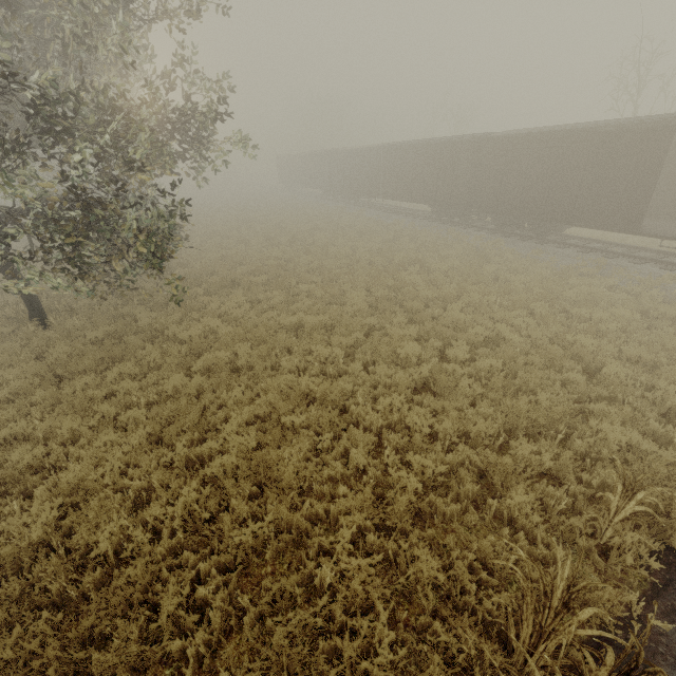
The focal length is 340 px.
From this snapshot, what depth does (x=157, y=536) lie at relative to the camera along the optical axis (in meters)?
5.02

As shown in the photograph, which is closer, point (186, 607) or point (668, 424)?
point (186, 607)

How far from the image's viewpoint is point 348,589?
3.92 m

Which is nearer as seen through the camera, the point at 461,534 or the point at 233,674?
the point at 233,674

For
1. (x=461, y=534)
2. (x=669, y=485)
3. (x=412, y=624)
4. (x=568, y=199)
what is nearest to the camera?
(x=412, y=624)

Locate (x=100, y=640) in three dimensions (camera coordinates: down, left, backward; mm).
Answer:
(3520, 2758, -3932)

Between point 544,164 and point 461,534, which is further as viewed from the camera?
point 544,164

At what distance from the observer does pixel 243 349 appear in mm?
8789

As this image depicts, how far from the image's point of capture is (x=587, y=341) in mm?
8219

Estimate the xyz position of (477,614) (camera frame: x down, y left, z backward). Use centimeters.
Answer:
(298, -151, -365)

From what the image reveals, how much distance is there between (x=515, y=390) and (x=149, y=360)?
8813 mm

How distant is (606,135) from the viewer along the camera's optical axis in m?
12.8

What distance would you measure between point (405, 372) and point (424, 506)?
3430 mm

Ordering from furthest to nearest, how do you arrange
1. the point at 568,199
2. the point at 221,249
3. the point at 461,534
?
the point at 221,249
the point at 568,199
the point at 461,534

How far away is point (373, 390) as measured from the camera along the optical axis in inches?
293

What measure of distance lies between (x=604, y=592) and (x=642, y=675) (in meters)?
1.76

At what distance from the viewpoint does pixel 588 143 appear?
13.4 metres

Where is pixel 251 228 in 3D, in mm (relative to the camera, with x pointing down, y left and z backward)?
(-8101, 6379, -25047)

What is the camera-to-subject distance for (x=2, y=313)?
11.7m

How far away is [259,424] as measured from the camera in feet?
21.8

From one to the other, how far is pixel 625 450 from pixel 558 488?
1.45 meters

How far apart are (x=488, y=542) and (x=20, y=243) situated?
30.6 m

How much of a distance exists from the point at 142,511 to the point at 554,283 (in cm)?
1388
